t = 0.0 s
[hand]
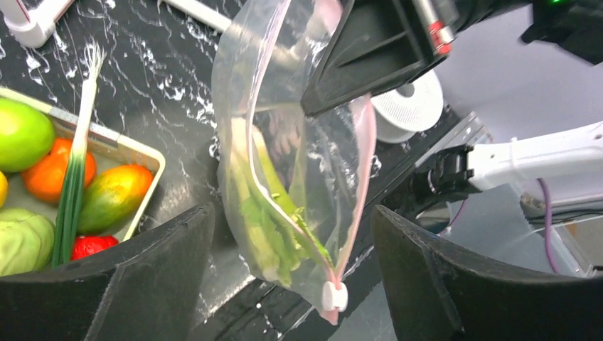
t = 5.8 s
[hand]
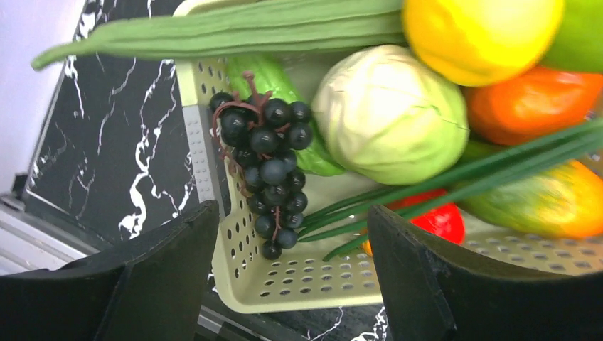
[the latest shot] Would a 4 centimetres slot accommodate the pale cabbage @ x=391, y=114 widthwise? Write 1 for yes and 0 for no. 0
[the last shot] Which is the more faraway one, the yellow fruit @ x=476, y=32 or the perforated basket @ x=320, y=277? The perforated basket
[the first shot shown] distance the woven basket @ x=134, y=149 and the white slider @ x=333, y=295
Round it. 32 centimetres
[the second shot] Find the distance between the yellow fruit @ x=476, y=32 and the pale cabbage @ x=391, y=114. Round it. 5 centimetres
